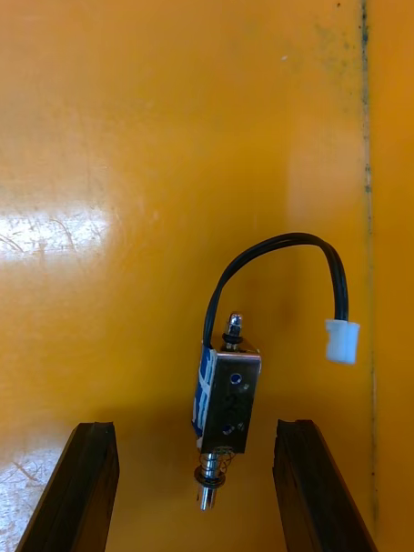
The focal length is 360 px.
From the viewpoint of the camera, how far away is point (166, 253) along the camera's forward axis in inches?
4.31

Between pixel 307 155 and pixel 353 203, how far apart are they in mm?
23

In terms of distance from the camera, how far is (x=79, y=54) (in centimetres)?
9.7

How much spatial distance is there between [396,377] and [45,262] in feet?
0.391

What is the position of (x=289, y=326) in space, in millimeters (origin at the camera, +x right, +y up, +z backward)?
(28, -17, -122)

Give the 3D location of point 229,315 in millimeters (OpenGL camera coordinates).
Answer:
(7, -13, -117)

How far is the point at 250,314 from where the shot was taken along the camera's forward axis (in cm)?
11.9

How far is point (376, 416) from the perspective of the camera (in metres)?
0.134

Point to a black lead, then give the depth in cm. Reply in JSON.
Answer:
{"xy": [271, 249], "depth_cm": 11.3}

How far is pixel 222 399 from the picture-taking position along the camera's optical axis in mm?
101

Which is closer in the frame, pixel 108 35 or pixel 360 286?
pixel 108 35

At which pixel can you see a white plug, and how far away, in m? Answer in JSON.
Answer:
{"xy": [342, 341], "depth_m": 0.073}

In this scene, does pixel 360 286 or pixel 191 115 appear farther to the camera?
pixel 360 286

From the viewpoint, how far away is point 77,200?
10.2 centimetres

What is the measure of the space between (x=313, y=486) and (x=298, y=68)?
4.64 inches

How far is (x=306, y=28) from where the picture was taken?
0.363ft

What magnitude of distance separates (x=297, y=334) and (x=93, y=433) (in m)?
0.071

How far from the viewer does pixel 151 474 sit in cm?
11.8

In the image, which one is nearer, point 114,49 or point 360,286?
point 114,49
